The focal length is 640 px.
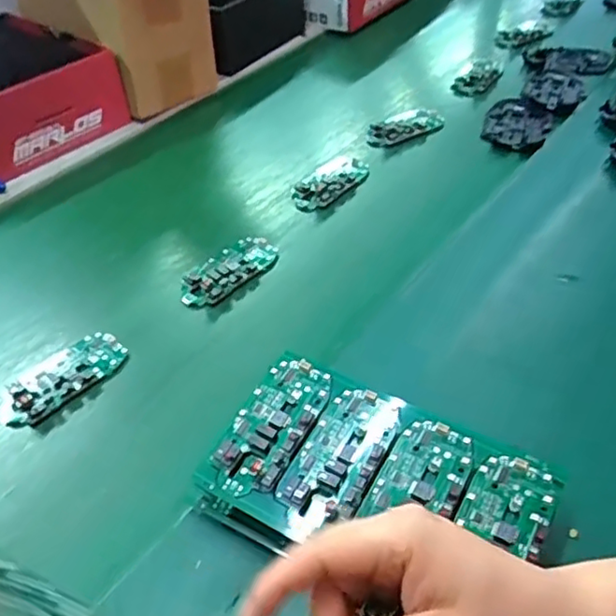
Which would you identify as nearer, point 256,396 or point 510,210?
point 256,396

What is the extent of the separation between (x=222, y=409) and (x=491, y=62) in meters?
0.66

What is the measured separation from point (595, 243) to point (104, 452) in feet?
1.50

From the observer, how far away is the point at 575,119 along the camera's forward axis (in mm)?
722

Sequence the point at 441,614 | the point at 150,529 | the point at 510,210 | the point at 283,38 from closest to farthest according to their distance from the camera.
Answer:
the point at 441,614 < the point at 150,529 < the point at 510,210 < the point at 283,38

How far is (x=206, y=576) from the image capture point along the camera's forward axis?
0.38 metres

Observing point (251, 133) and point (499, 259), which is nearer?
point (499, 259)

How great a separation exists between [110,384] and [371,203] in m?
0.34

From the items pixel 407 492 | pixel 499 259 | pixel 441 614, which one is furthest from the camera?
pixel 499 259

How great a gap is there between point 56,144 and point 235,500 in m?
0.50

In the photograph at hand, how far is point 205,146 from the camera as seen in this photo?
34.39 inches

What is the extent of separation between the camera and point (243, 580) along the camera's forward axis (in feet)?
1.20

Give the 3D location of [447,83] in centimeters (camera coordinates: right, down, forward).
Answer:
(19.0, -30.6, 87.5)

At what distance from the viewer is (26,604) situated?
0.28 metres

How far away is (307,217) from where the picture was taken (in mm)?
640

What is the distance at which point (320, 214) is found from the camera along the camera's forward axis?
650 millimetres

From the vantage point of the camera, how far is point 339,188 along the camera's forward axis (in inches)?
25.70

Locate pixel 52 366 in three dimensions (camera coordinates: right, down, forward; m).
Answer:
(-0.198, 0.046, 0.495)

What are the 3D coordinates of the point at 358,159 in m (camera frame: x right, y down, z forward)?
(0.055, -0.162, 0.698)

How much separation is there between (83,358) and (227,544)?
0.653 ft

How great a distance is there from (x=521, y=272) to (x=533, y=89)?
0.36m

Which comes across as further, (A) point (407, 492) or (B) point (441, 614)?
(A) point (407, 492)

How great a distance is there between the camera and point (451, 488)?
36.4cm
